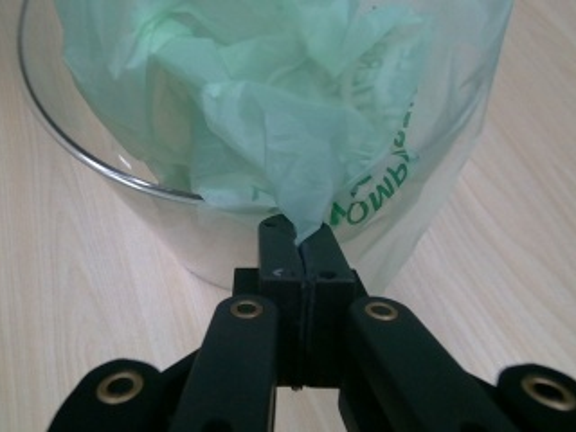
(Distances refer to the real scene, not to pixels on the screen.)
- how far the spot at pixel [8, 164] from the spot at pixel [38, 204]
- About 4.4cm.
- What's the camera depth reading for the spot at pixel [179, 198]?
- About 11.1cm.
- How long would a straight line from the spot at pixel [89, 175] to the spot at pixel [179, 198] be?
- About 20.3cm.
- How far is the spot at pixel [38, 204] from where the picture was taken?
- About 26.4cm.
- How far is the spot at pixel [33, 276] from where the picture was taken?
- About 24.5cm.
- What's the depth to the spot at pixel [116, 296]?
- About 24.5cm.
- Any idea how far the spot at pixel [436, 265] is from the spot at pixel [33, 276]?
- About 27.0cm.
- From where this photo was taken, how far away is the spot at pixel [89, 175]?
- About 27.6cm.
